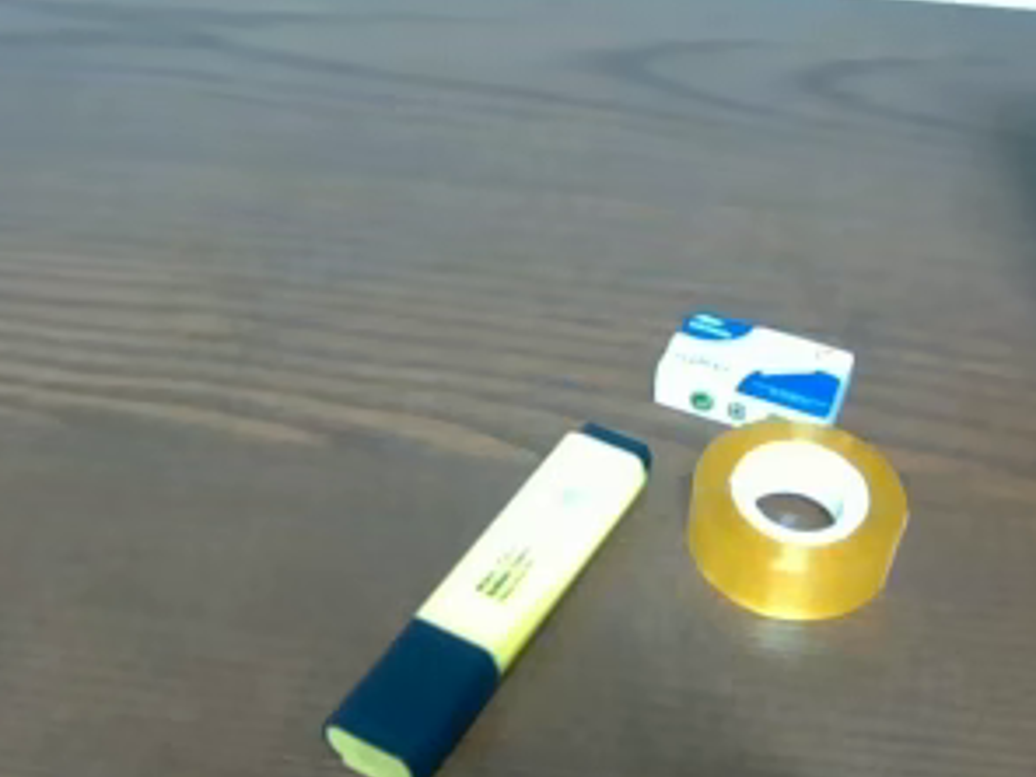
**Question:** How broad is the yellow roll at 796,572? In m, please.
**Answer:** 0.054 metres or so.

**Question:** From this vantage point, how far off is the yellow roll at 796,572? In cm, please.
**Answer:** I'd say 28.1 centimetres.

